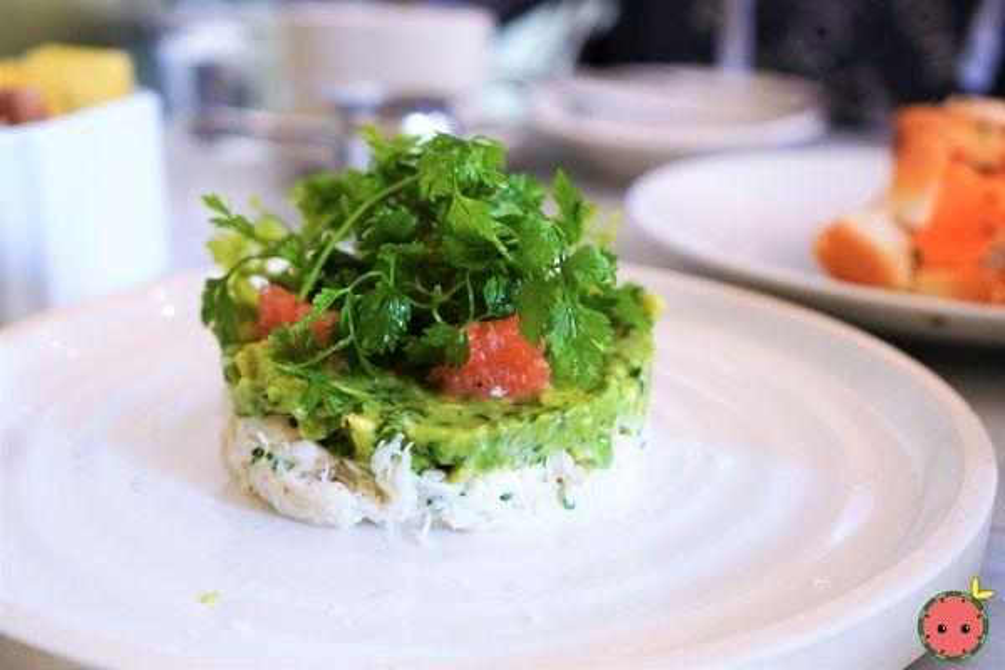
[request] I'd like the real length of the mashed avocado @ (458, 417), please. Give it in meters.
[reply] 0.08
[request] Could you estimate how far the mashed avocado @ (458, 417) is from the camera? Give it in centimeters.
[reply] 36
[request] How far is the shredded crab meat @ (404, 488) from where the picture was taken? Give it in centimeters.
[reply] 36
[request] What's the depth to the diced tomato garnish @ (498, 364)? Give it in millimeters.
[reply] 366
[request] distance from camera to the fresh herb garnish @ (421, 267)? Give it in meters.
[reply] 0.38
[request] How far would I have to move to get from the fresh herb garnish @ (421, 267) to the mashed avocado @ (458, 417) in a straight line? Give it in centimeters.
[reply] 4
